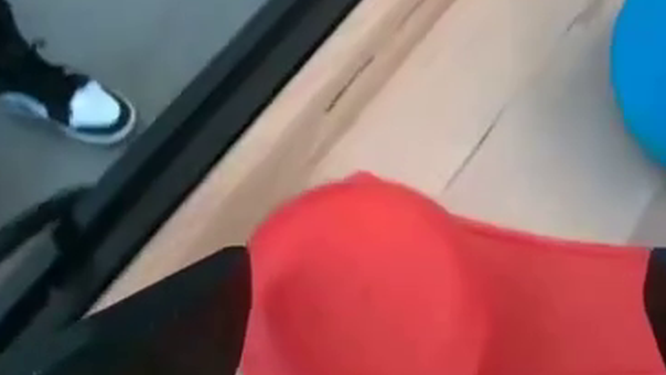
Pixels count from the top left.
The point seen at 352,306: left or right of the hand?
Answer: Left
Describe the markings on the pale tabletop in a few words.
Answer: thin dark streaks
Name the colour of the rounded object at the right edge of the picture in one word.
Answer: Blue
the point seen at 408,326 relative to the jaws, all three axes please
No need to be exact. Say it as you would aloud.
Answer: Nine millimetres left, seven millimetres down, six millimetres back
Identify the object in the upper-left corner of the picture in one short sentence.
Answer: It is a black and white shoe.
